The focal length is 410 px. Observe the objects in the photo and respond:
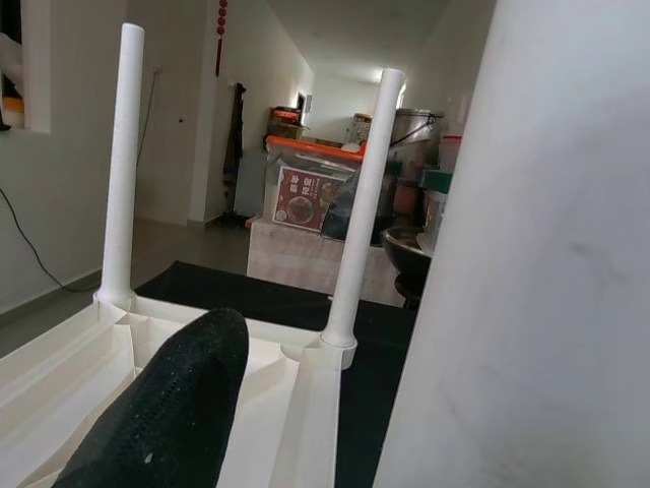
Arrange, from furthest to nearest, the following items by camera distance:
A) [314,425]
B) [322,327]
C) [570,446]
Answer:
1. [322,327]
2. [314,425]
3. [570,446]

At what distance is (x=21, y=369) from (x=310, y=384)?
0.292 meters

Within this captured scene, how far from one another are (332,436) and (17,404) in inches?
11.19

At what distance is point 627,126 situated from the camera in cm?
9.6

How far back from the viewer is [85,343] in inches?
18.68

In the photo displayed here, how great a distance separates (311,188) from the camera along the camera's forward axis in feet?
4.390

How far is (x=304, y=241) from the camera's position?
136.4cm

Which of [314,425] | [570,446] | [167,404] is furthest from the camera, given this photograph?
[314,425]

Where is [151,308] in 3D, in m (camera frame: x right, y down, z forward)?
(-0.238, 0.093, 0.569)

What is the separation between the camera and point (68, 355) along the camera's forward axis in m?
0.448

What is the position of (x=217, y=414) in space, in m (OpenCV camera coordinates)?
(-0.021, 0.034, 0.081)

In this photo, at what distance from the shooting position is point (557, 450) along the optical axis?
0.106 metres

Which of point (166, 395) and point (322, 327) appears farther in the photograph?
point (322, 327)

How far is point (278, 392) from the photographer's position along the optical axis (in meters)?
0.465

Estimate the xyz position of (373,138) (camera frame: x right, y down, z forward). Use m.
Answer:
(0.054, -0.114, 0.467)

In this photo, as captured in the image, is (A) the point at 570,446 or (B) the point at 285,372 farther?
(B) the point at 285,372

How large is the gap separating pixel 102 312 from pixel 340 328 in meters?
0.314

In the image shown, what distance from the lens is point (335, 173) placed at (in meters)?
1.316

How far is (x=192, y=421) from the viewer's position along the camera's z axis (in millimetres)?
72

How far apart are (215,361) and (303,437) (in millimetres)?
354

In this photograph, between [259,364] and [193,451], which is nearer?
[193,451]

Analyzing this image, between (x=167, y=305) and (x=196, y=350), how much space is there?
1.744 feet

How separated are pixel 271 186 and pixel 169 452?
1335 millimetres
